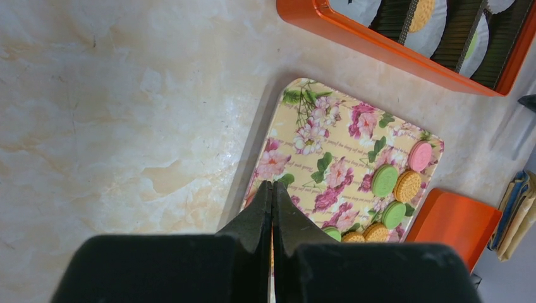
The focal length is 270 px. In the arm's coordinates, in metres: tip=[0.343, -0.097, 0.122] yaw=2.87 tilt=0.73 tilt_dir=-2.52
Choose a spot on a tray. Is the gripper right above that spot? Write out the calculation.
Tray: at (334, 137)
Spot straight below the gripper: (212, 140)
Offset right in the picture ≈ 0.134 m
Offset up in the picture ≈ -0.015 m
Picture right, in the arm's axes = (cos(yaw), sin(yaw)) = (cos(2.87), sin(2.87)) = (-0.963, 0.268)
Picture up, in the arm's axes = (-sin(yaw), cos(yaw)) = (-0.268, -0.963)
Move = offset right × picture right + offset up × picture up = 0.134 × (-0.963, 0.268) + (-0.015) × (-0.268, -0.963) = (-0.125, 0.050) m
Target = tip + move = (0.343, -0.097) + (-0.125, 0.050) = (0.218, -0.047) m
Distance to move = √((-0.125)² + 0.050²) = 0.135 m
Lined up (within 0.02 m)? 0.135 ≥ 0.02, so no
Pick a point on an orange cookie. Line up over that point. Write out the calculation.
Orange cookie: at (408, 183)
Spot straight below the gripper: (212, 140)
Offset right in the picture ≈ 0.271 m
Offset up in the picture ≈ -0.098 m
Picture right, in the arm's axes = (cos(yaw), sin(yaw)) = (cos(2.87), sin(2.87)) = (-0.963, 0.268)
Picture up, in the arm's axes = (-sin(yaw), cos(yaw)) = (-0.268, -0.963)
Move = offset right × picture right + offset up × picture up = 0.271 × (-0.963, 0.268) + (-0.098) × (-0.268, -0.963) = (-0.235, 0.167) m
Target = tip + move = (0.343, -0.097) + (-0.235, 0.167) = (0.108, 0.070) m
Distance to move = √((-0.235)² + 0.167²) = 0.288 m
Already lined up (within 0.02 m)? 0.288 ≥ 0.02, so no
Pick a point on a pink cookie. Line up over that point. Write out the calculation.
Pink cookie: at (421, 151)
Spot straight below the gripper: (212, 140)
Offset right in the picture ≈ 0.293 m
Offset up in the picture ≈ -0.054 m
Picture right, in the arm's axes = (cos(yaw), sin(yaw)) = (cos(2.87), sin(2.87)) = (-0.963, 0.268)
Picture up, in the arm's axes = (-sin(yaw), cos(yaw)) = (-0.268, -0.963)
Move = offset right × picture right + offset up × picture up = 0.293 × (-0.963, 0.268) + (-0.054) × (-0.268, -0.963) = (-0.268, 0.131) m
Target = tip + move = (0.343, -0.097) + (-0.268, 0.131) = (0.075, 0.034) m
Distance to move = √((-0.268)² + 0.131²) = 0.298 m
Already lined up (within 0.02 m)? 0.298 ≥ 0.02, so no
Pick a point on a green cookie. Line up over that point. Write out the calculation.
Green cookie: at (385, 176)
Spot straight below the gripper: (212, 140)
Offset right in the picture ≈ 0.222 m
Offset up in the picture ≈ -0.076 m
Picture right, in the arm's axes = (cos(yaw), sin(yaw)) = (cos(2.87), sin(2.87)) = (-0.963, 0.268)
Picture up, in the arm's axes = (-sin(yaw), cos(yaw)) = (-0.268, -0.963)
Move = offset right × picture right + offset up × picture up = 0.222 × (-0.963, 0.268) + (-0.076) × (-0.268, -0.963) = (-0.193, 0.133) m
Target = tip + move = (0.343, -0.097) + (-0.193, 0.133) = (0.150, 0.036) m
Distance to move = √((-0.193)² + 0.133²) = 0.234 m
Already lined up (within 0.02 m)? 0.234 ≥ 0.02, so no
